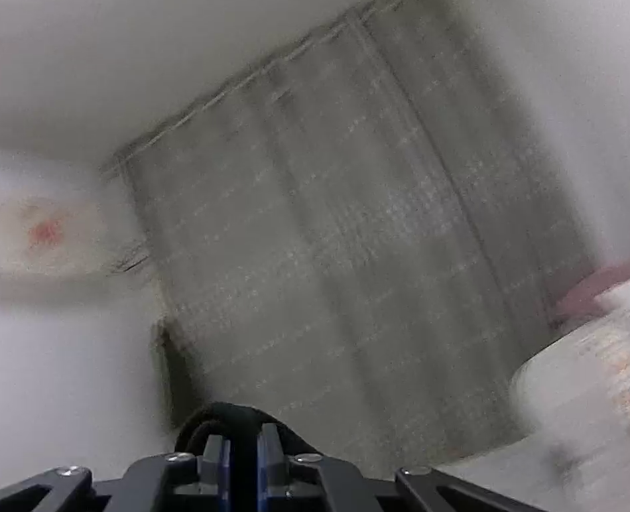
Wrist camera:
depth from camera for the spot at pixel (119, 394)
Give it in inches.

95.4 inches

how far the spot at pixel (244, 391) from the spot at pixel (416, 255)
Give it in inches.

48.2 inches

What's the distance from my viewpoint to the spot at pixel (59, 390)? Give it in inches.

82.0 inches

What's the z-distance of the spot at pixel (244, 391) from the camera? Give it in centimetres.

272.4 centimetres

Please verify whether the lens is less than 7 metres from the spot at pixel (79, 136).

yes

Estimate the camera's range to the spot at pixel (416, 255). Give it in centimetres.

247.2 centimetres

